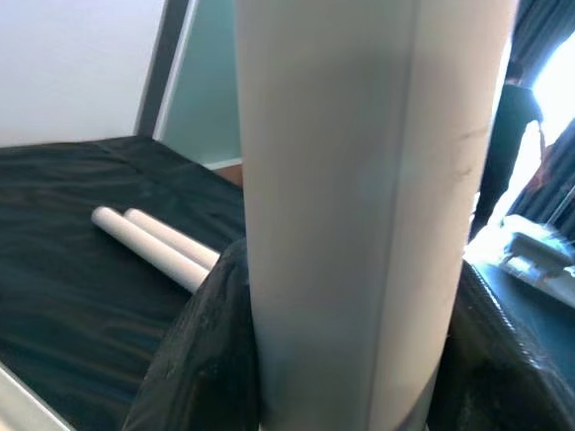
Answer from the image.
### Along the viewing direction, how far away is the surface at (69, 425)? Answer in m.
0.266 meters

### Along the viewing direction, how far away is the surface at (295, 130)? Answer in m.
0.056 meters

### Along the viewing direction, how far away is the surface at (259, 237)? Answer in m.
0.061 meters

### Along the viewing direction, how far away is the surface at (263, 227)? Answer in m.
0.060 meters

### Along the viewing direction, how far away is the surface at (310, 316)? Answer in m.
0.058 meters

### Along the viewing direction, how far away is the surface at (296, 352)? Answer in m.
0.061 meters

